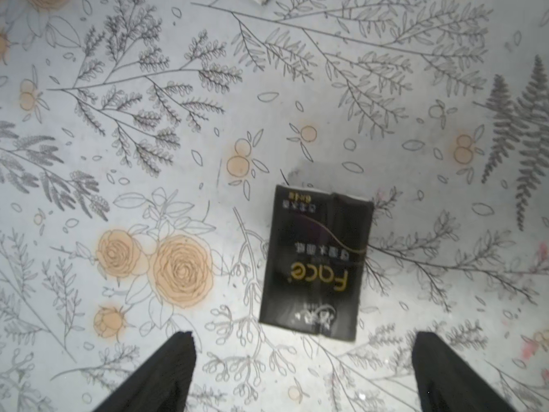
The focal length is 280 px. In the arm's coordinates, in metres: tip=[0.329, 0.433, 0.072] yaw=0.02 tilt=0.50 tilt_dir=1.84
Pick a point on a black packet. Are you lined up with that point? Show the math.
Black packet: pixel (316, 263)
Going straight down, the gripper lands at: (314, 310)
Offset right in the picture: about 0.001 m
Offset up in the picture: about 0.021 m
Picture right, in the arm's axes = (cos(yaw), sin(yaw)) = (cos(0.02), sin(0.02)) = (1.000, 0.020)
Picture up, in the arm's axes = (-sin(yaw), cos(yaw)) = (-0.020, 1.000)
Move = offset right * picture right + offset up * picture up = 0.001 * (1.000, 0.020) + 0.021 * (-0.020, 1.000) = (0.001, 0.021) m
Goal = tip + move = (0.329, 0.433) + (0.001, 0.021) = (0.330, 0.454) m
Distance to move = sqrt(0.001^2 + 0.021^2) = 0.021 m
Lined up (within 0.02 m)? 0.021 >= 0.02, so no
